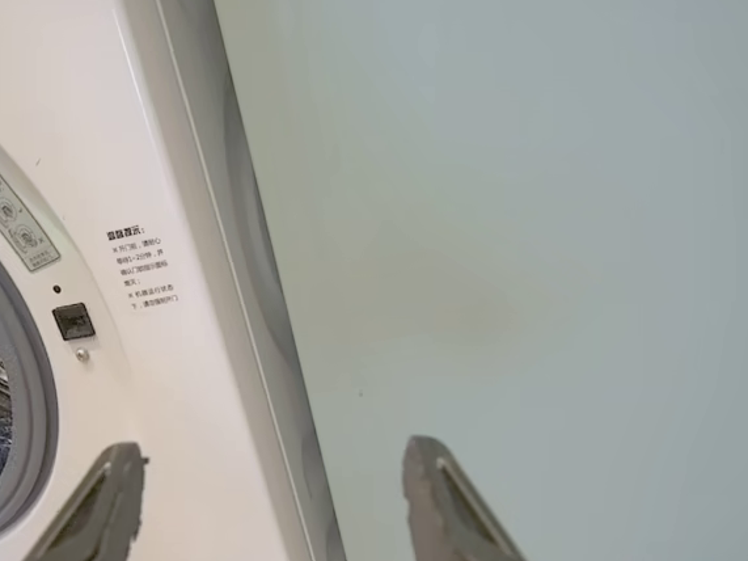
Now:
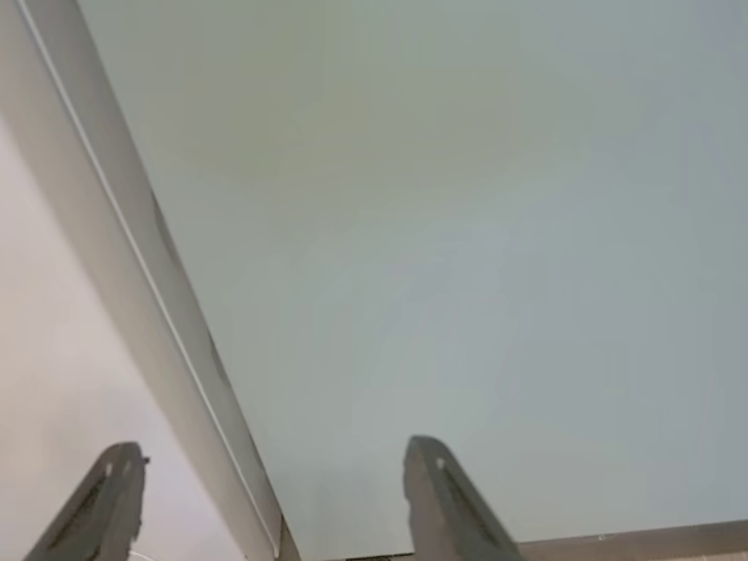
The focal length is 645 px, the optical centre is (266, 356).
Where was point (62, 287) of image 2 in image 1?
[252, 505]
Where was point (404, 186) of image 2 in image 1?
[470, 461]
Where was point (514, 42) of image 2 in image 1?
[530, 391]
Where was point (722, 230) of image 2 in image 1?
[676, 497]
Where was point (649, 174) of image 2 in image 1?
[621, 462]
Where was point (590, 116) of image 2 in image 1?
[579, 429]
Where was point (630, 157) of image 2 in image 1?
[607, 453]
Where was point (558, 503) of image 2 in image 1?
out of view
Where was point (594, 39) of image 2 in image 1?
[575, 392]
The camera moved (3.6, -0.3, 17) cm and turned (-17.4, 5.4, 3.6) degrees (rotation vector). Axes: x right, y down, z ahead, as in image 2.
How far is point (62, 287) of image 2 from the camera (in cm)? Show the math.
In image 1: (252, 505)
Lens distortion: small
Corrected for the turn = (252, 505) rotated by (17.4, -5.4, -3.6) degrees = (195, 309)
Shift in x = 195 − 62 = 133 px
Pixels from centre = 195 − 266 = -71 px
Depth = (focal length × move right − pixels from centre × move ahead) ÷ shift = (645 × 3.6 − (-71) × 17) ÷ 133 = (2322 − (-1207)) ÷ 133 = 3529 ÷ 133 = 26.5 cm
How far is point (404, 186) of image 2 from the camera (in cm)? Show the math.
In image 1: (470, 461)
Lens distortion: small
Corrected for the turn = (470, 461) rotated by (17.4, -5.4, -3.6) degrees = (404, 253)
Shift in y = 253 − 186 = 67 px
Pixels from centre = 253 − 356 = -103 px
Depth = (focal length × move down − pixels from centre × move ahead) ÷ shift = (645 × (-0.3) − (-103) × 17) ÷ 67 = (-193.5 − (-1751)) ÷ 67 = 1557.5 ÷ 67 = 23.2 cm
